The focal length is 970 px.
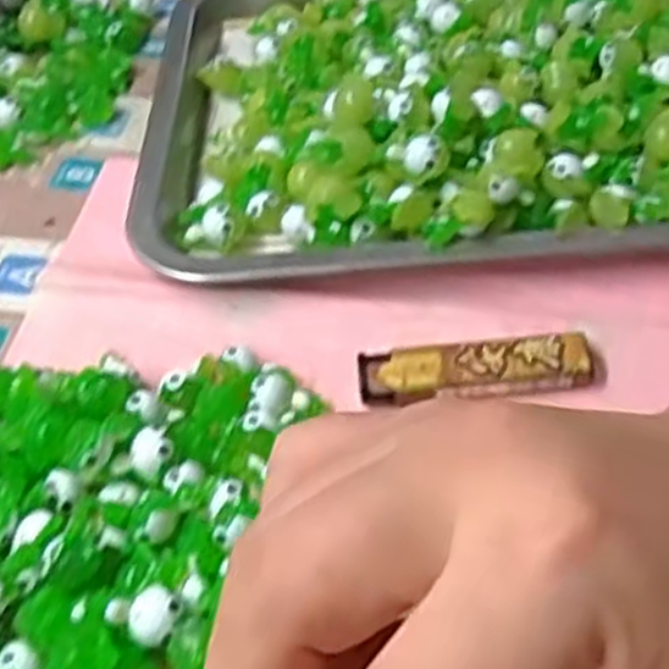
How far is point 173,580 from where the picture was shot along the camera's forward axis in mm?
292

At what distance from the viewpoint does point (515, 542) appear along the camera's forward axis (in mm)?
160

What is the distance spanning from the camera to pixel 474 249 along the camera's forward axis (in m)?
0.357

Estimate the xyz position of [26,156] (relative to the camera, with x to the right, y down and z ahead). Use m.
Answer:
(-0.138, -0.080, 0.439)

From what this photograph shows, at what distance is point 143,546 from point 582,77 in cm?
25.4

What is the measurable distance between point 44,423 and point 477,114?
19.6cm

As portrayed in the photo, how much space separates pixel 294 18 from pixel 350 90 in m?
0.099

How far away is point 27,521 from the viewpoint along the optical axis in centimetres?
30.1

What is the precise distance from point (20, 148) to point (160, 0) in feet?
0.401

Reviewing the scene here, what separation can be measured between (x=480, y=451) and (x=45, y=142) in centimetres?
32.6

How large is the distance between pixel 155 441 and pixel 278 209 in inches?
4.51

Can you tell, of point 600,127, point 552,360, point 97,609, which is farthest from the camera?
point 600,127

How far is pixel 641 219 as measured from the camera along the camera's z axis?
1.166 ft

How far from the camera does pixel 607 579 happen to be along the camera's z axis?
157 mm

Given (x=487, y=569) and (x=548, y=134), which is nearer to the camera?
(x=487, y=569)

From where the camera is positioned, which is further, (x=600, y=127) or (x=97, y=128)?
(x=97, y=128)

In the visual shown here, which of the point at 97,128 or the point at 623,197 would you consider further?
the point at 97,128

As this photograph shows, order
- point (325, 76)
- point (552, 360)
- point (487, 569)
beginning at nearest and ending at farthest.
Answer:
point (487, 569) → point (552, 360) → point (325, 76)

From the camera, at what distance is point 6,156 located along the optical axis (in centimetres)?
43.5

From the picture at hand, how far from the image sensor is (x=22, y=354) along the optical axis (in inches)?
14.73

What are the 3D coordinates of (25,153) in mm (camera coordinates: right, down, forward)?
(-138, -82, 439)

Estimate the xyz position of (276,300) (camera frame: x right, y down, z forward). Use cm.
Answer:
(-2.2, -1.3, 36.9)

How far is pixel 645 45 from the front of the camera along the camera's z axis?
1.252 feet
